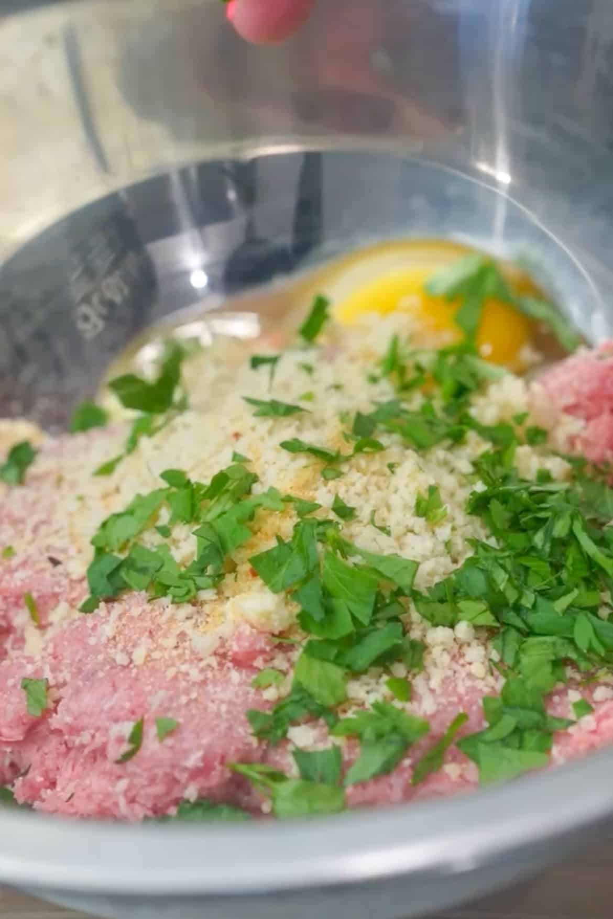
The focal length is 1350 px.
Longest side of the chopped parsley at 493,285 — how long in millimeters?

36 mm

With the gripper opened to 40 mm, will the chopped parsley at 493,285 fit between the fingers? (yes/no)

yes

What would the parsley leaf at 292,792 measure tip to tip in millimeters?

20 mm

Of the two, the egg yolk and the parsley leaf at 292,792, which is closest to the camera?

the parsley leaf

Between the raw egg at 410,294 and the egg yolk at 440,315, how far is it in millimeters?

9 mm

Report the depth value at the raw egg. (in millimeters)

312 mm

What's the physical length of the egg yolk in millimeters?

41 mm

